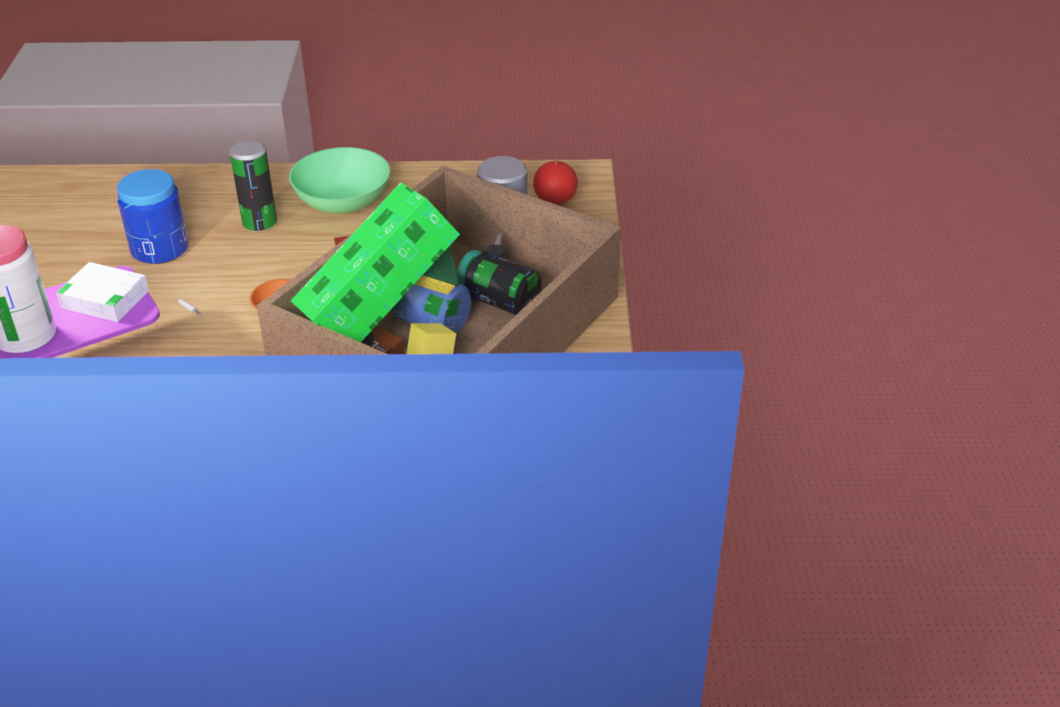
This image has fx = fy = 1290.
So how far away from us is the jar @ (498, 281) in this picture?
5.8 feet.
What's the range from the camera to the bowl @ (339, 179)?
Depth: 6.8 feet.
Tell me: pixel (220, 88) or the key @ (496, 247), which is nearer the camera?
The key @ (496, 247) is closer.
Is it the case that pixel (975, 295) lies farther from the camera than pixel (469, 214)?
yep
